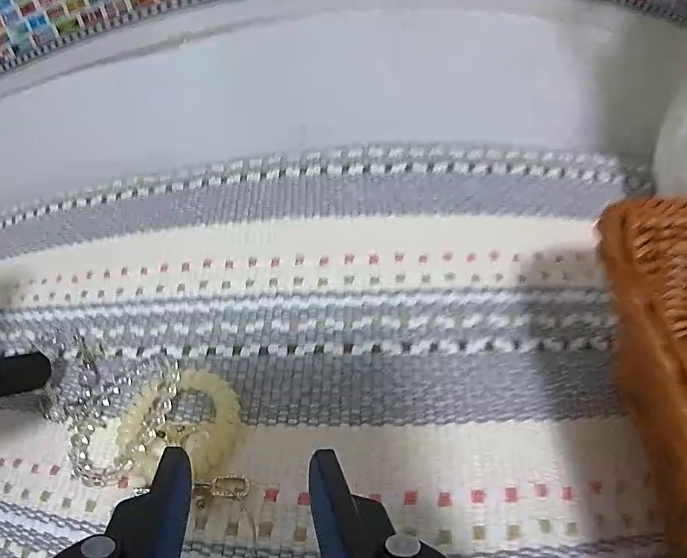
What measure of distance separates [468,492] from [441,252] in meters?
0.123

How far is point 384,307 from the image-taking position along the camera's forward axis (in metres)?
0.213

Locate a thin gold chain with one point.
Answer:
(226,490)

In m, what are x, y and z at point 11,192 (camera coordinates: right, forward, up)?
(-0.275, 0.309, 0.085)

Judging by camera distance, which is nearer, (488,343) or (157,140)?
(488,343)

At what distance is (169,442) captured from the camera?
6.52 inches

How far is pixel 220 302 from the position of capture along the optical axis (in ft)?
0.731

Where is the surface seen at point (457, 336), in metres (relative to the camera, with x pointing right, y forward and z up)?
(0.052, 0.198, -0.024)

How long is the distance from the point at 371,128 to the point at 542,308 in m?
0.157

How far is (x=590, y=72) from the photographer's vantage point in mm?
247

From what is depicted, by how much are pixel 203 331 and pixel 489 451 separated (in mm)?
141

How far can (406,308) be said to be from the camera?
21.2cm

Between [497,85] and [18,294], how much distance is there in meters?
0.338

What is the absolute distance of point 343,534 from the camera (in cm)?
7.8

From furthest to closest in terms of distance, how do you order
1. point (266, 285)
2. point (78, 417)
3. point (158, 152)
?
1. point (158, 152)
2. point (266, 285)
3. point (78, 417)

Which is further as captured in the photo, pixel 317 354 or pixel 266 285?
pixel 266 285

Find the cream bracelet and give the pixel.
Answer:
[204, 408]

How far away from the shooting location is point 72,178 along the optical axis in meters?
0.305

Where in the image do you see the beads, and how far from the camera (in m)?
(86, 386), 0.193 m

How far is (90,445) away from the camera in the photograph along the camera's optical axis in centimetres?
17.0
